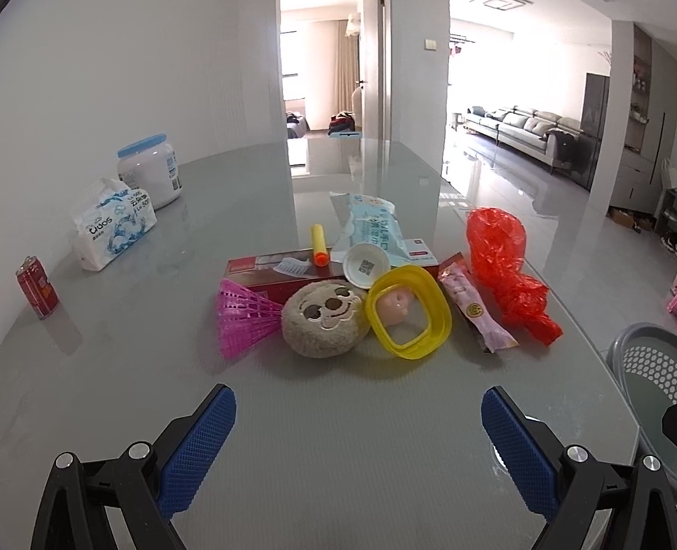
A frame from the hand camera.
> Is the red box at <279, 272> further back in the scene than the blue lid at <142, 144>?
nope
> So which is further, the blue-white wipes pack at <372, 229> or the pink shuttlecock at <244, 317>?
The blue-white wipes pack is further.
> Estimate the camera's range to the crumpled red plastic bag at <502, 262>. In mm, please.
It's roughly 269mm from the lens.
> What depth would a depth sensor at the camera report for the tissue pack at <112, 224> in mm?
It's 402mm away.
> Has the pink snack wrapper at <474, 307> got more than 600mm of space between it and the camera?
nope
